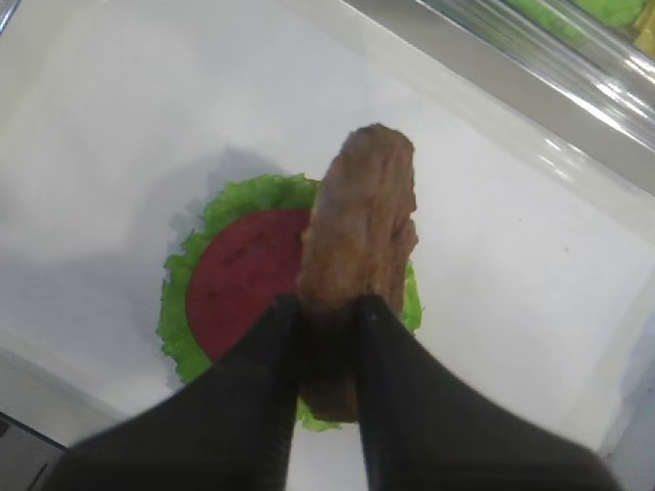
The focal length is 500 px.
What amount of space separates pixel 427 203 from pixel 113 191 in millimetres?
155

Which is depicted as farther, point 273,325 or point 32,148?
point 32,148

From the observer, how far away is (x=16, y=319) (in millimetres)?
238

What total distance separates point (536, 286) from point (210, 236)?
6.60 inches

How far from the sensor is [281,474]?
8.8 cm

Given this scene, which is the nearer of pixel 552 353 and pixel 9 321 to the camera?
pixel 9 321

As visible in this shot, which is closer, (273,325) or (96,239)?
(273,325)

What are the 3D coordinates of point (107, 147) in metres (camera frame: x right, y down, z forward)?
(-0.107, -0.039, 0.241)

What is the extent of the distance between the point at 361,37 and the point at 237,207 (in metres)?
0.107

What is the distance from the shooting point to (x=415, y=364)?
0.276ft

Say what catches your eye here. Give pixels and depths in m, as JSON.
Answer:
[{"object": "brown patty", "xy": [358, 247], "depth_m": 0.115}]

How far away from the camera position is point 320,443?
0.829ft

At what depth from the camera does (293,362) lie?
10.2 cm

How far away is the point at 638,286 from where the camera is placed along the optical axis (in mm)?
266

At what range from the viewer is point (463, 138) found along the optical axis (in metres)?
0.257

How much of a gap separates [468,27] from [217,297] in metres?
0.166

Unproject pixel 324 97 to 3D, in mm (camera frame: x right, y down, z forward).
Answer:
(-3, -66, 251)

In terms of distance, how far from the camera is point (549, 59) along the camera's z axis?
0.729 feet
